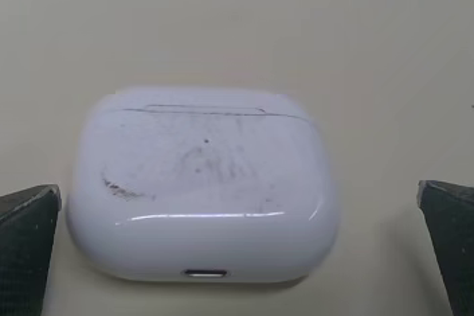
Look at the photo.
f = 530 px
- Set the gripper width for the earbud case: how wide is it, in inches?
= 1.9
